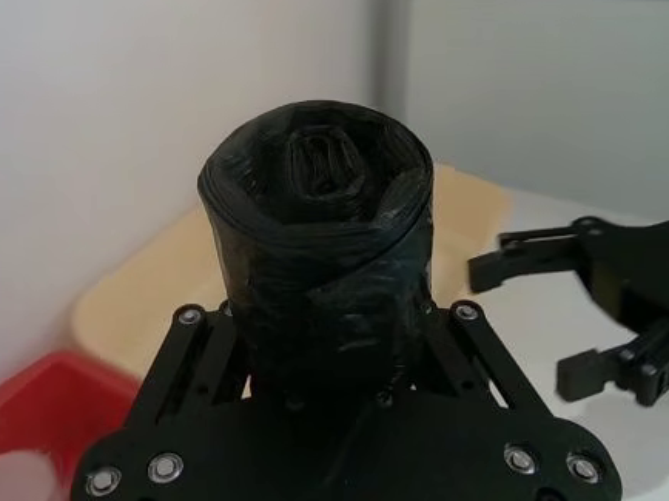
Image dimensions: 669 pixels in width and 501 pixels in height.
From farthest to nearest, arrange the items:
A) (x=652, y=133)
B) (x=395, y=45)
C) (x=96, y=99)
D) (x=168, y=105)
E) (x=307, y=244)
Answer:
(x=395, y=45) → (x=652, y=133) → (x=168, y=105) → (x=96, y=99) → (x=307, y=244)

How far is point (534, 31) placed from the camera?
75.8 centimetres

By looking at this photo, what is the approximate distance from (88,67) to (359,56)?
1.569 ft

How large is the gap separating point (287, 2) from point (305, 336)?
54.9 centimetres

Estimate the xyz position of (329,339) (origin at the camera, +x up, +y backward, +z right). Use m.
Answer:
(-0.018, -0.128, -0.001)

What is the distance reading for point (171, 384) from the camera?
0.467 feet

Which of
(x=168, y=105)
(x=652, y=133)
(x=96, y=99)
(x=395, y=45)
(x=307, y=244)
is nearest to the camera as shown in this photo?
(x=307, y=244)

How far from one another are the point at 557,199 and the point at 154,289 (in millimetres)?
557

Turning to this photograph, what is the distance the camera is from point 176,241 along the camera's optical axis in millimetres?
530

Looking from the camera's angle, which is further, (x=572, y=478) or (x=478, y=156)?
(x=478, y=156)

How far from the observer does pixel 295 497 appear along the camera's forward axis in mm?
112

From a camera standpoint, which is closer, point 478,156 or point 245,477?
point 245,477

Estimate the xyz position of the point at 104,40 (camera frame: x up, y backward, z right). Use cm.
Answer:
(14.4, -40.1, -15.9)

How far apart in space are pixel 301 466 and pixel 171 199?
0.440 meters

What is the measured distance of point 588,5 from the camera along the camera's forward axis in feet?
2.346

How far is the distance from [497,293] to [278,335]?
52.8 centimetres

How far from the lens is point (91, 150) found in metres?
0.423

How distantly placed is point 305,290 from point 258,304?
0.012 metres

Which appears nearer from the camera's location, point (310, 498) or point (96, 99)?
point (310, 498)

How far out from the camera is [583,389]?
24.9 centimetres

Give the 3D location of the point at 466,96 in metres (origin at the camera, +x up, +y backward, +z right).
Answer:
(0.216, -0.843, 0.184)

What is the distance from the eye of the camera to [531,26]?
757 mm

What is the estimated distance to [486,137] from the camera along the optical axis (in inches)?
34.02
